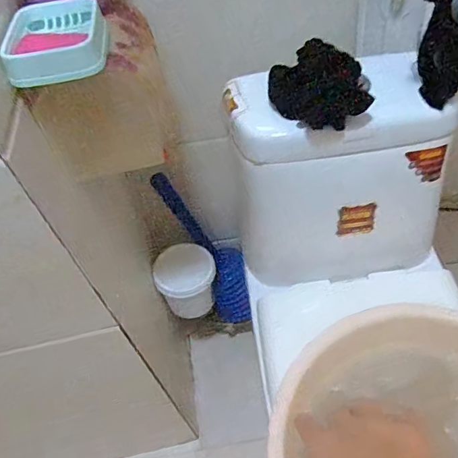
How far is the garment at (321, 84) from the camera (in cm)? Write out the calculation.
Endpoints: (282, 117), (354, 58)
Physical size: about 12.5 cm
Size in the image = sqrt((354 - 282)^2 + (117 - 58)^2) = 93 px
Focal length: about 440 px
Depth = focal length * physical size / size in the image = 440 * 12.5 / 93 = 59.1 cm
